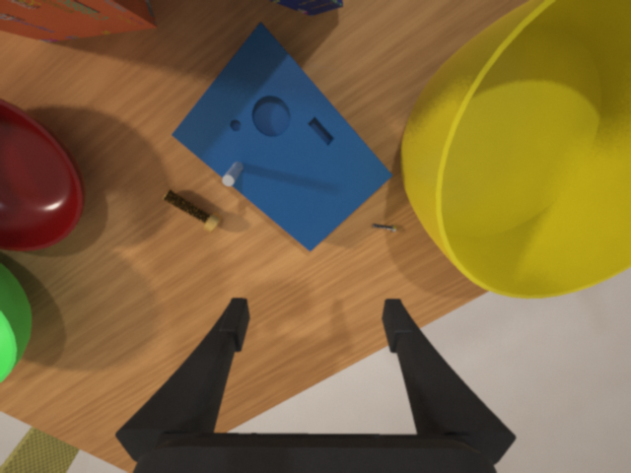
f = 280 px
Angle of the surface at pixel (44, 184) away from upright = 90 degrees
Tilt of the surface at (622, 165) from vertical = 9 degrees
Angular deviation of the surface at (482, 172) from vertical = 90 degrees
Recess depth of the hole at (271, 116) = 0.8 cm
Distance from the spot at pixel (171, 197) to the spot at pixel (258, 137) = 9.5 cm
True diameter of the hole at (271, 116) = 2.8 cm
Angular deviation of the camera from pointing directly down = 26 degrees
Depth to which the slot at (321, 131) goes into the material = 0.8 cm
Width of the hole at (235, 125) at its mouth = 0.8 cm
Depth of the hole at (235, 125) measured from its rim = 0.4 cm
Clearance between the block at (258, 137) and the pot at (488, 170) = 1.1 cm
